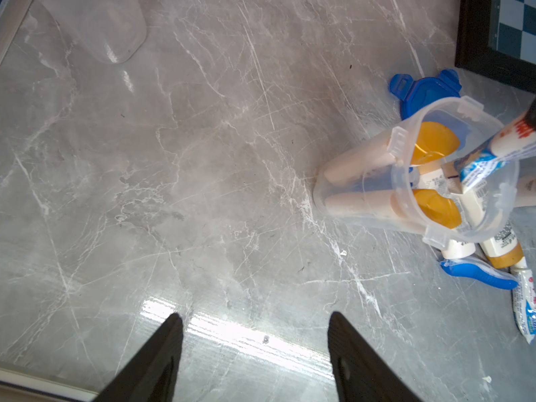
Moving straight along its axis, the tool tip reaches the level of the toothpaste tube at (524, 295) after 14.1 cm.
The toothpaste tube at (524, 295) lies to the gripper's right.
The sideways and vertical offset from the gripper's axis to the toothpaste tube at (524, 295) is 34.2 cm to the right and 14.6 cm down.
